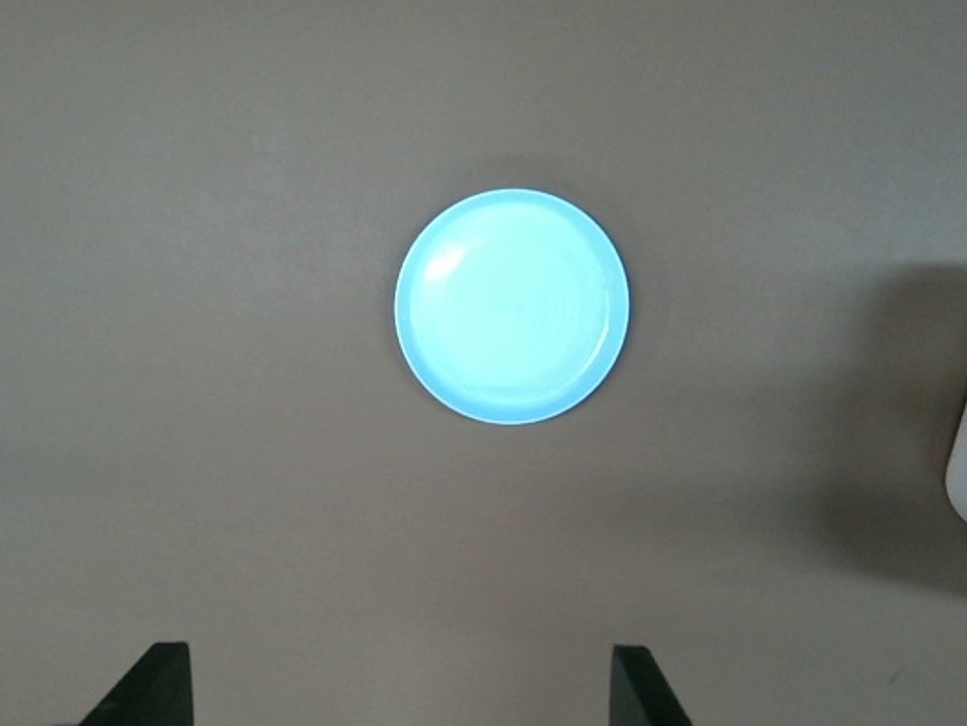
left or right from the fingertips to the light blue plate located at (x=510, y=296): right
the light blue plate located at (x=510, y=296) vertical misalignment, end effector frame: up 0.122 m
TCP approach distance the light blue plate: 0.424 m
